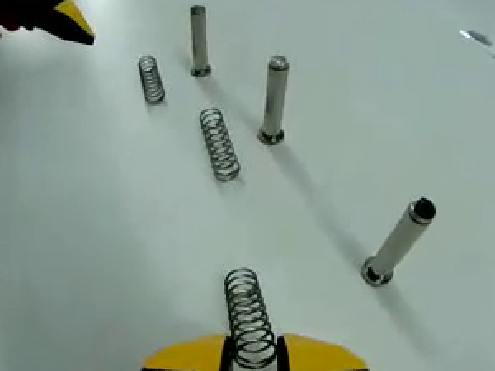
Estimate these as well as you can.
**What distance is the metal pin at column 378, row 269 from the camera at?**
15.9 centimetres

